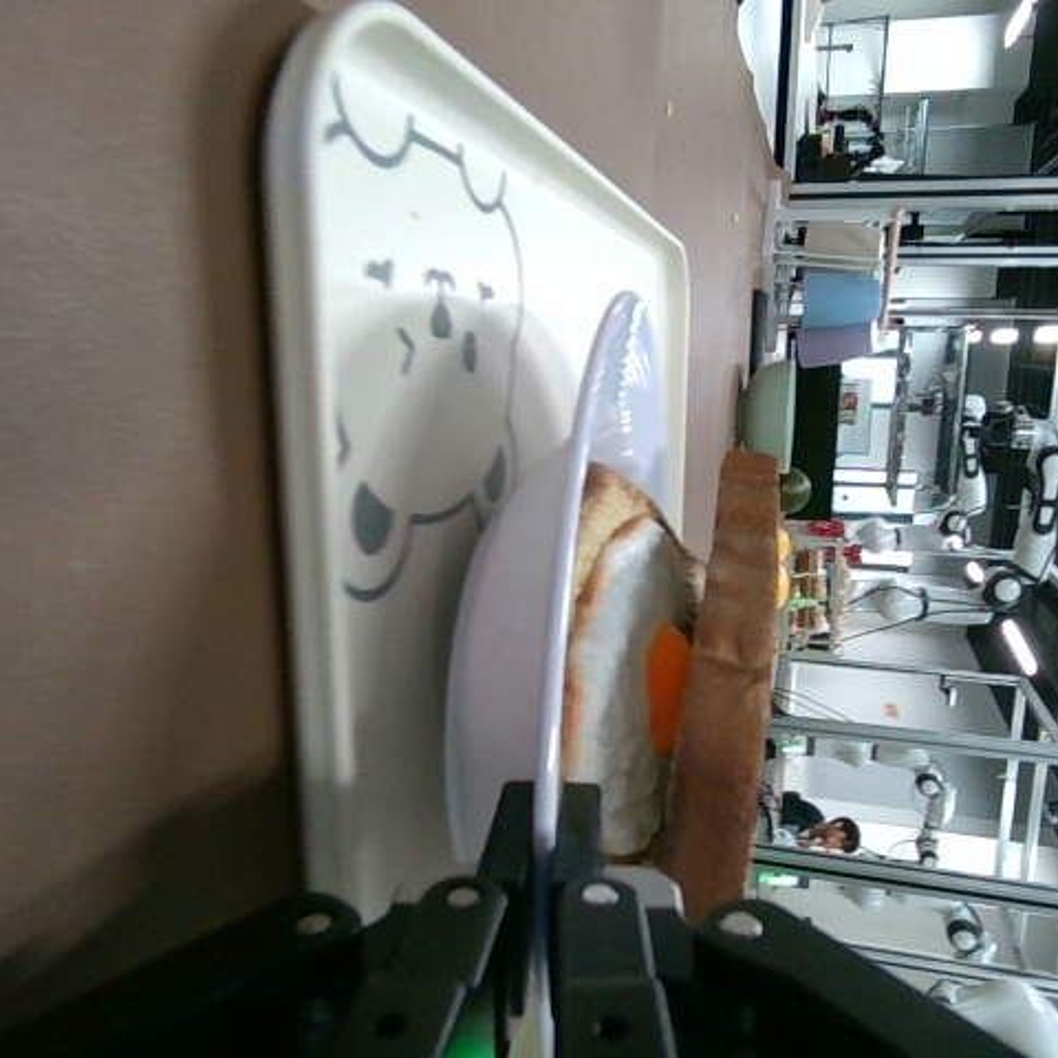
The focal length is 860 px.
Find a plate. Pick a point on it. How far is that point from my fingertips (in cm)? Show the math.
Where the fingertips would meet: pixel (550, 861), depth ≈ 16.4 cm
Plate: pixel (516, 605), depth ≈ 16.1 cm
Ahead = object depth - fingertip depth = 16.1 - 16.4 = -0.3 cm
Right of the fingertips ≈ -0.6 cm
Down from the fingertips ≈ -5.0 cm
Distance = √(ahead² + right² + down²) = √((-0.3)² + (-0.6)² + (-5.0)²) = 5.0 cm
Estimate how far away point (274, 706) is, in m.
0.152
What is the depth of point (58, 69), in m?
0.102
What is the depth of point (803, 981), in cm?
9.8
